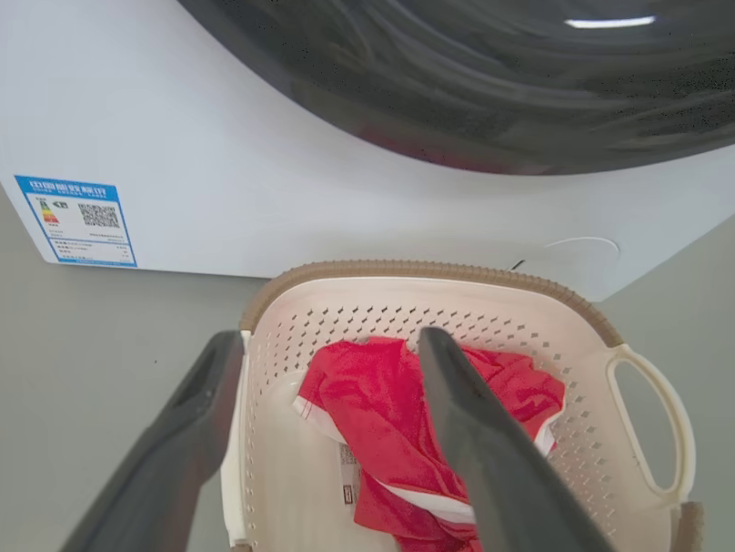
<question>Given the surface at (60, 367) and the surface at (629, 40), return the one farther from the camera.</question>
<answer>The surface at (60, 367).</answer>
<question>Distance of the surface at (225, 218) relative to the surface at (599, 493), in centimetres?</question>
<answer>Roughly 37.7 centimetres.</answer>
<question>i need the depth for the surface at (389, 369)
(in centimetres)</question>
<answer>Roughly 41.5 centimetres.</answer>
<question>Is the separation between the surface at (139, 325) and the camera under 29 centimetres? Return a boolean.</question>
<answer>False</answer>
